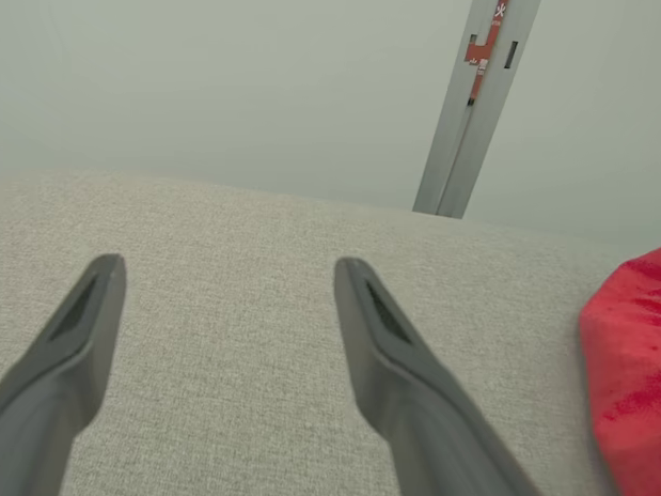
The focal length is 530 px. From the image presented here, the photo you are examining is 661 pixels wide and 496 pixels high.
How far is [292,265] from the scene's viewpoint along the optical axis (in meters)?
0.376

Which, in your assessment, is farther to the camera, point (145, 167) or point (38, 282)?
point (145, 167)

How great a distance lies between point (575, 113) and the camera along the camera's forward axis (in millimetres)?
780

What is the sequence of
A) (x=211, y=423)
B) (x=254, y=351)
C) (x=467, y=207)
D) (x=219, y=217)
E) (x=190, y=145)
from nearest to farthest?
(x=211, y=423) < (x=254, y=351) < (x=219, y=217) < (x=190, y=145) < (x=467, y=207)

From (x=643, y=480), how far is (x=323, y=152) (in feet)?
2.004

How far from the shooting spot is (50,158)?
0.773 meters

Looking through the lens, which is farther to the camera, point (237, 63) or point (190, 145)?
point (190, 145)

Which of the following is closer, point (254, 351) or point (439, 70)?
point (254, 351)

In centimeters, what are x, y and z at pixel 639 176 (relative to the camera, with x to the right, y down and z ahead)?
(42.0, -9.9, 82.7)

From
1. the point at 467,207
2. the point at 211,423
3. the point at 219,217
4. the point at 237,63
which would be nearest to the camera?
the point at 211,423

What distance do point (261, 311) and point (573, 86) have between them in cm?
61.6

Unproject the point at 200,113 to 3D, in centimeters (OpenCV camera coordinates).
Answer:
(-19.1, -20.0, 75.3)

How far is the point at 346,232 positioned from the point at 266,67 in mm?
386

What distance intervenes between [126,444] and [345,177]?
2.061ft

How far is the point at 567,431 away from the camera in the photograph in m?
0.294

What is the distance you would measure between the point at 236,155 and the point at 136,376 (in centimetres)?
57.1

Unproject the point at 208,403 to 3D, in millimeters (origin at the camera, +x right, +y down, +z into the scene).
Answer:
(-60, 78, 255)

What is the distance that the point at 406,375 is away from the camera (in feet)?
0.273

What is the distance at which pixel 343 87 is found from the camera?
747 mm

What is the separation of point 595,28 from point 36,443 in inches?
32.09

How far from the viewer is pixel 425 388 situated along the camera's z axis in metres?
0.081

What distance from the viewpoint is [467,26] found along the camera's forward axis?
28.29 inches

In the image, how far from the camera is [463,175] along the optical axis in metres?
0.820
